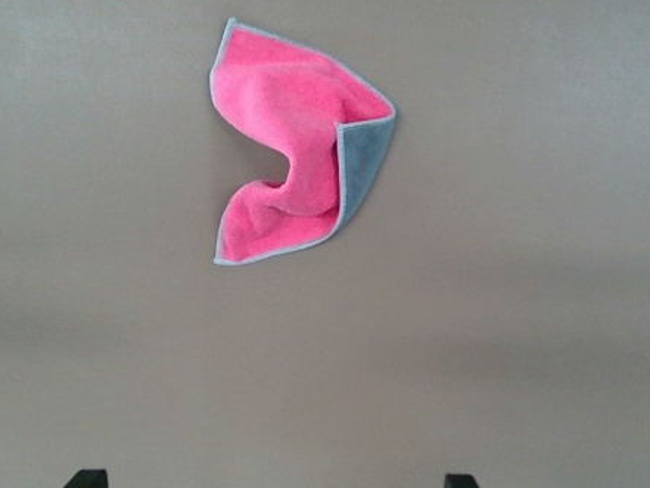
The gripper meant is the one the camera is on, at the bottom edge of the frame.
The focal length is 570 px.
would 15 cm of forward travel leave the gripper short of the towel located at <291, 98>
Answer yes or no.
yes
